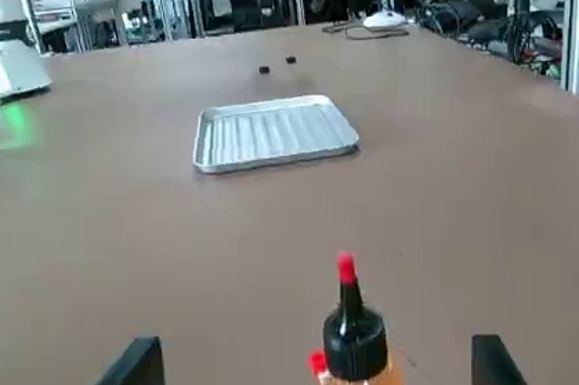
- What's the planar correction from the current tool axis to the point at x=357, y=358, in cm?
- Pointing the fingers straight at the point at x=357, y=358 calls for a shift of 1.0 centimetres right and 2.0 centimetres down.
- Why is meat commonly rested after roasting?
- Resting allows the juices to redistribute, so that less liquid is lost when the meat is carved.
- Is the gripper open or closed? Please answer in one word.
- Open
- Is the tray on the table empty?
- Yes, the tray is empty.
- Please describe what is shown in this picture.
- The picture shows a brown tabletop with a silver ridged tray, two small dark objects behind it, and a bottle with a black, red-tipped top between two dark gripper fingers in the foreground, with equipment and cables in the background.
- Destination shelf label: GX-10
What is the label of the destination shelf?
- The label is GX-10.
